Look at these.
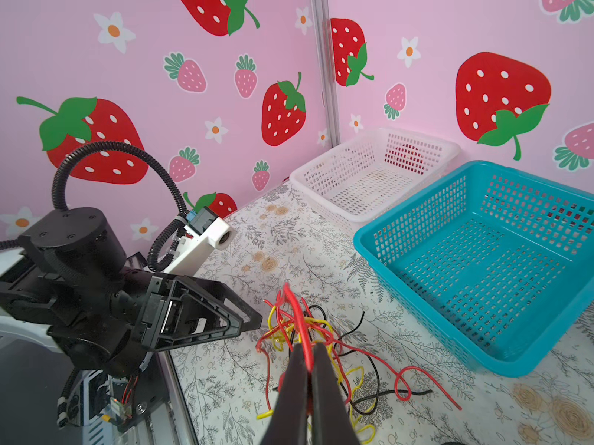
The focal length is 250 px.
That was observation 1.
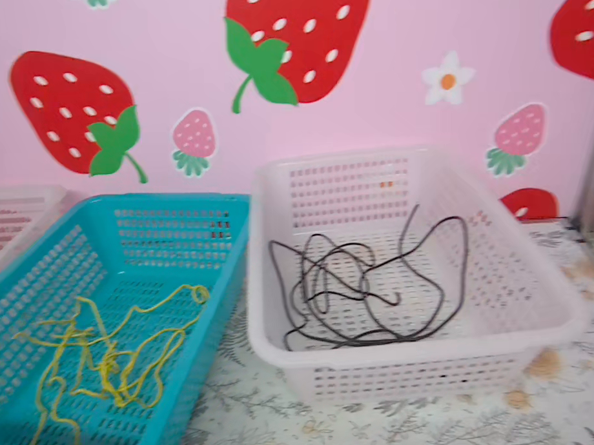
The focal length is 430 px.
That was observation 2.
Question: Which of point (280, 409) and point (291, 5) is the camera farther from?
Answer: point (291, 5)

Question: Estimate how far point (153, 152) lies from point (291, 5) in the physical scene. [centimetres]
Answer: 27.3 cm

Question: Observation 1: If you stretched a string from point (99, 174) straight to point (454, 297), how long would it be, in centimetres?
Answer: 76.2 cm

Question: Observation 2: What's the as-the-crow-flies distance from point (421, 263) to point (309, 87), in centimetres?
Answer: 25.9 cm

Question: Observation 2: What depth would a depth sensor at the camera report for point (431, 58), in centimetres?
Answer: 56.8 cm

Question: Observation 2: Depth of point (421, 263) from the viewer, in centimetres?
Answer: 56.0 cm

